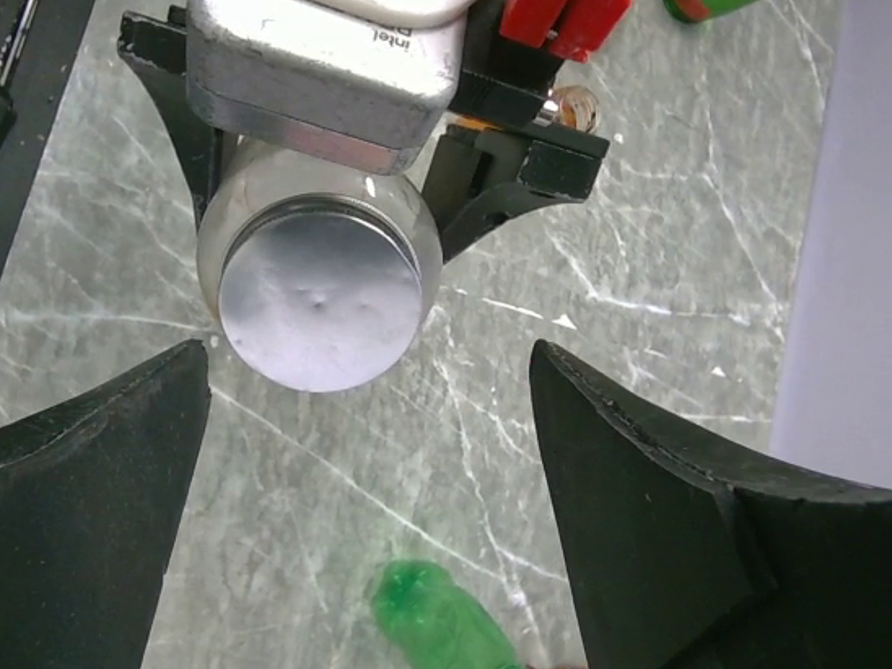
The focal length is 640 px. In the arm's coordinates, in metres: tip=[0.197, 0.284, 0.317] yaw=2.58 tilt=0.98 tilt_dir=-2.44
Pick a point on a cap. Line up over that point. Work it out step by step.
Cap: pixel (321, 298)
Spot straight below the gripper: (334, 350)
Gap right in the image ≈ -0.005 m
Gap up in the image ≈ 0.013 m
Image right, in the arm's axes = (cos(yaw), sin(yaw)) = (cos(2.58), sin(2.58)) = (-0.846, 0.533)
Image up, in the arm's axes = (-sin(yaw), cos(yaw)) = (-0.533, -0.846)
Move = gap right × image right + gap up × image up = -0.005 × (-0.846, 0.533) + 0.013 × (-0.533, -0.846) = (-0.003, -0.014) m
Goal = tip + move = (0.197, 0.284) + (-0.003, -0.014) = (0.194, 0.270) m
Distance to move = √((-0.003)² + (-0.014)²) = 0.014 m
Lined up already (within 0.02 m)? 0.014 < 0.02, so yes
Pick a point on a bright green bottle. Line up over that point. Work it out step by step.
Bright green bottle: pixel (446, 624)
Spot straight below the gripper: (334, 350)
Gap right in the image ≈ 0.143 m
Gap up in the image ≈ -0.189 m
Image right, in the arm's axes = (cos(yaw), sin(yaw)) = (cos(2.58), sin(2.58)) = (-0.846, 0.533)
Image up, in the arm's axes = (-sin(yaw), cos(yaw)) = (-0.533, -0.846)
Move = gap right × image right + gap up × image up = 0.143 × (-0.846, 0.533) + (-0.189) × (-0.533, -0.846) = (-0.020, 0.236) m
Goal = tip + move = (0.197, 0.284) + (-0.020, 0.236) = (0.177, 0.520) m
Distance to move = √((-0.020)² + 0.236²) = 0.237 m
Lined up already (within 0.02 m)? 0.237 ≥ 0.02, so no
